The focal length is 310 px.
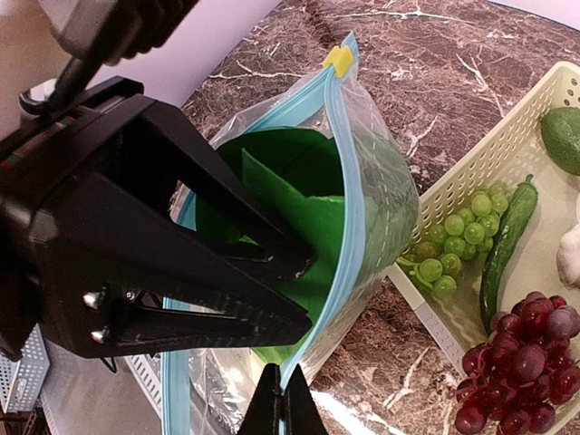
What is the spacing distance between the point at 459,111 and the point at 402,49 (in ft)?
0.487

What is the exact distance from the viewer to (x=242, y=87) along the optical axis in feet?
1.746

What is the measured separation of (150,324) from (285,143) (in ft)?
0.315

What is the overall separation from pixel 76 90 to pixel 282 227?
0.256ft

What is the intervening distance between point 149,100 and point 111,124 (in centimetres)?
2.4

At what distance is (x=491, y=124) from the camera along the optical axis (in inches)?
11.72

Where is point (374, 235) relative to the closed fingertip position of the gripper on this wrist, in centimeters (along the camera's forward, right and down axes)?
(0.3, 2.9, -4.7)

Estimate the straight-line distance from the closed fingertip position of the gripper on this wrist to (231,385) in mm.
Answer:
277

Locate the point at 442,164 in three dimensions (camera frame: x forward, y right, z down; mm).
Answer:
(312, 180, -60)

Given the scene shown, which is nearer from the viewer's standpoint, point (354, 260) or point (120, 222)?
point (120, 222)

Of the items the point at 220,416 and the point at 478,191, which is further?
the point at 220,416

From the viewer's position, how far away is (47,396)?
0.491 meters

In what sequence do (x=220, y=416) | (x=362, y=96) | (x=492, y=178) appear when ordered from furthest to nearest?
(x=220, y=416), (x=492, y=178), (x=362, y=96)

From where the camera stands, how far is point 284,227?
108 mm

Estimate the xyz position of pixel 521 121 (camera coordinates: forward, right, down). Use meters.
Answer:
(0.225, 0.228, -0.092)

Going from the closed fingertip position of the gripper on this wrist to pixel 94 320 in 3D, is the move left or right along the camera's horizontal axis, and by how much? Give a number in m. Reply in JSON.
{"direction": "left", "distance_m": 0.053}

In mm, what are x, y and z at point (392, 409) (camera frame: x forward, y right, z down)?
(244, 105, 181)

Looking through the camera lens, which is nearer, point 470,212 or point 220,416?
point 470,212

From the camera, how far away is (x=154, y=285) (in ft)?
0.217

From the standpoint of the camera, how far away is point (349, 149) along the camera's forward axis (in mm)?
98

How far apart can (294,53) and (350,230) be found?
51.5cm

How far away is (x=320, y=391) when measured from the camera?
28.2cm

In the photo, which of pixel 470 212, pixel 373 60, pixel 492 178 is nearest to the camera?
pixel 470 212

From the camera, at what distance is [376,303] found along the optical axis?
294 millimetres

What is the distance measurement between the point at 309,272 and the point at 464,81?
0.372m

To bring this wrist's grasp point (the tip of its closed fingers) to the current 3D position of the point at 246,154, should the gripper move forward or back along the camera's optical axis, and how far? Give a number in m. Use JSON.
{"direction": "forward", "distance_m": 0.027}

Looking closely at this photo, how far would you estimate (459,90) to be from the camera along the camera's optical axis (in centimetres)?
33.2
